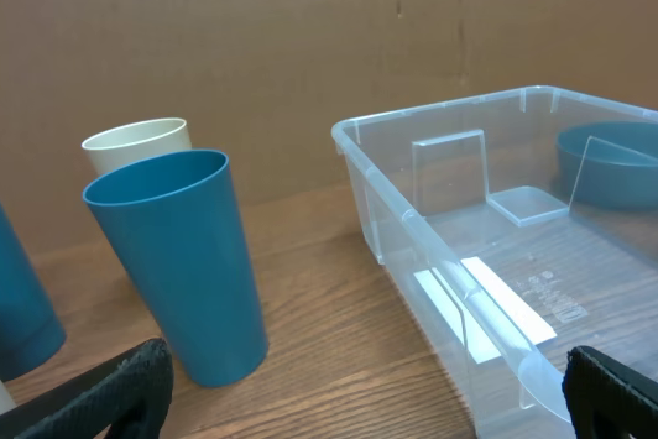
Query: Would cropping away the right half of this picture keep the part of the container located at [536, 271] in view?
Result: No
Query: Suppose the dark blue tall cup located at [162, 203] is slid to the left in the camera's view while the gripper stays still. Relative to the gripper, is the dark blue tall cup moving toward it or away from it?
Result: Away from it
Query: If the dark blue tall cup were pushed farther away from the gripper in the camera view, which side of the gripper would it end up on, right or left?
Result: Left
